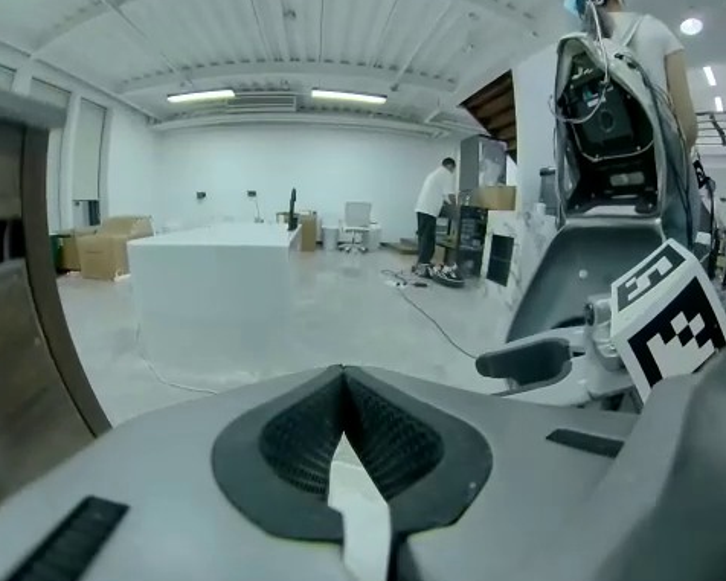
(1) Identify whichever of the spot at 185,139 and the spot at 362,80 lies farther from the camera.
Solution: The spot at 185,139
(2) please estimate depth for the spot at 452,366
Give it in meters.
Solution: ~1.14 m
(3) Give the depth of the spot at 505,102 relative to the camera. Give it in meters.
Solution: ~2.76 m
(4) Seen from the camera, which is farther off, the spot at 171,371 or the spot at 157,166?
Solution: The spot at 157,166
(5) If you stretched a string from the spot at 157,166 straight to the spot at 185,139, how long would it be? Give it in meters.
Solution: ~0.96 m
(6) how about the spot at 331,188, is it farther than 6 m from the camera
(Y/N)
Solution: N
